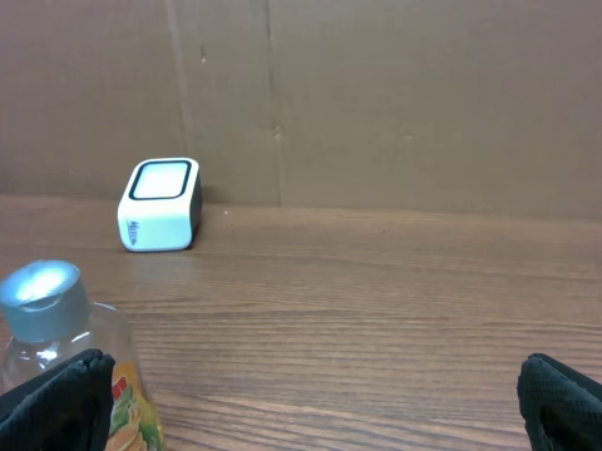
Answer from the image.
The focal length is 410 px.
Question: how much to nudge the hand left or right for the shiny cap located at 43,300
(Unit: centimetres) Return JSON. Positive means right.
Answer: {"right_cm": -12.2}

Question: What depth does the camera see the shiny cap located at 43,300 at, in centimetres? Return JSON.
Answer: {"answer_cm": 17.4}

